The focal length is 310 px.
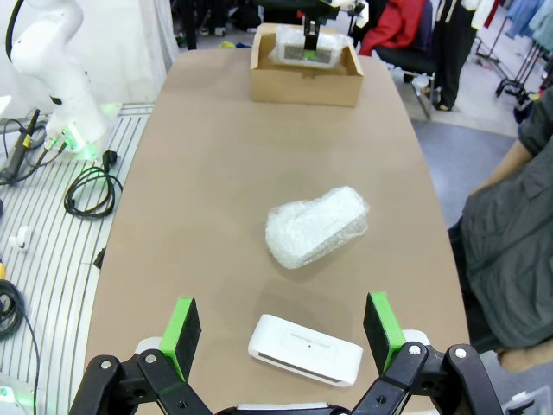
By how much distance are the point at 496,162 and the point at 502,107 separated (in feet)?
3.11

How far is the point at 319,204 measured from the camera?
0.44 m

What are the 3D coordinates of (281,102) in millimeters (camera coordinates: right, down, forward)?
(8, -254, 683)

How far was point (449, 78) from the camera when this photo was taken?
1.98 meters

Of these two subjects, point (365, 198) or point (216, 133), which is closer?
point (365, 198)

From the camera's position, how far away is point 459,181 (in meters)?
1.81

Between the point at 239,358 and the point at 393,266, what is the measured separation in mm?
276

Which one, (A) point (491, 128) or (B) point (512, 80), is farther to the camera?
(B) point (512, 80)

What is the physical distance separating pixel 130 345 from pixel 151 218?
8.52 inches

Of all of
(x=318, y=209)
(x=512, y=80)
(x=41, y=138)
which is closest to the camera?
(x=318, y=209)

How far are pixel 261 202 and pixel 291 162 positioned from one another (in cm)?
10.9

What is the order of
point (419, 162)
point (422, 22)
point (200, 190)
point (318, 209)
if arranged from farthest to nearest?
1. point (422, 22)
2. point (419, 162)
3. point (200, 190)
4. point (318, 209)

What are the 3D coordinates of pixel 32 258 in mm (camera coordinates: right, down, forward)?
(-593, 105, 593)

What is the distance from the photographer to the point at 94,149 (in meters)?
0.76

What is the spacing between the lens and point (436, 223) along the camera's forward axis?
0.53 m

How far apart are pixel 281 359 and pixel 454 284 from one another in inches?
12.76

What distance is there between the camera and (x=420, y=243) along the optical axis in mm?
505

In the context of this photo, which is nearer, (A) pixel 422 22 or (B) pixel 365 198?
(B) pixel 365 198

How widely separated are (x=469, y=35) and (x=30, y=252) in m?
2.63

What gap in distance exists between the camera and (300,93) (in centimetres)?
66.1

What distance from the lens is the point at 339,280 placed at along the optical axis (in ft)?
1.53

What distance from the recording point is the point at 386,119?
674 millimetres

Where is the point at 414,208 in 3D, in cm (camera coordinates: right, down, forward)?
(25.1, -1.1, 54.3)
